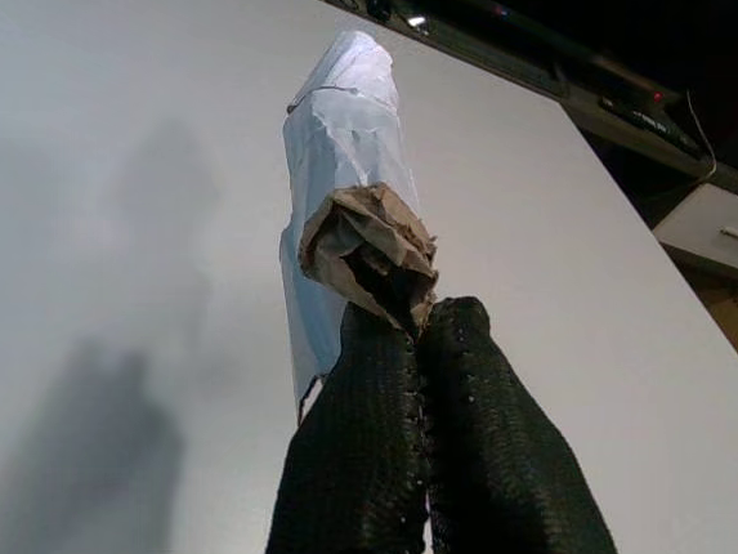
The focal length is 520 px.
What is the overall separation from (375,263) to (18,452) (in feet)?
0.471

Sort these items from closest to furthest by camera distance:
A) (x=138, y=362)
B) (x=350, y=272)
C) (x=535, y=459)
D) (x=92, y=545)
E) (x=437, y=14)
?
(x=535, y=459) < (x=350, y=272) < (x=92, y=545) < (x=138, y=362) < (x=437, y=14)

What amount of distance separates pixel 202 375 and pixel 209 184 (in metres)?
0.118

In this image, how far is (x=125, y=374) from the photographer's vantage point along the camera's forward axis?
190 millimetres

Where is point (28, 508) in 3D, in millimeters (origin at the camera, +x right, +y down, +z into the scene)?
(-98, 67, 152)

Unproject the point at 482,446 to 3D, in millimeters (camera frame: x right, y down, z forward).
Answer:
(14, 20, 63)

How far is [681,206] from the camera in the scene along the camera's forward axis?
1.130 m

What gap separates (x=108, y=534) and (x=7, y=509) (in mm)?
28

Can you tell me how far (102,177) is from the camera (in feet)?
0.826

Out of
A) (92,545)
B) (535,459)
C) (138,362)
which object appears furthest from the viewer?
(138,362)

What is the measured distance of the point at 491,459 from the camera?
0.201 ft

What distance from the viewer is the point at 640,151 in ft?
3.388

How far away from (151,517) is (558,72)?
3.623ft

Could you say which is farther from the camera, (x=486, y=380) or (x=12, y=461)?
(x=12, y=461)

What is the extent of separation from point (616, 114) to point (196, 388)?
1080 mm

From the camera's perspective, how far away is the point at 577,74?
1.097 m

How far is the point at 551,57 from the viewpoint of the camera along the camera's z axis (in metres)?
1.080

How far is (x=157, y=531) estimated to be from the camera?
161 mm

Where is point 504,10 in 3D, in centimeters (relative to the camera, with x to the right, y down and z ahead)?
(26.1, -51.3, 100.1)

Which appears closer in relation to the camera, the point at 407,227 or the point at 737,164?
the point at 407,227

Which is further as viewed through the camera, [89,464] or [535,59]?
[535,59]

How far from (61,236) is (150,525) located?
12.7 centimetres

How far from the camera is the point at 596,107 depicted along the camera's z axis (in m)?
1.026
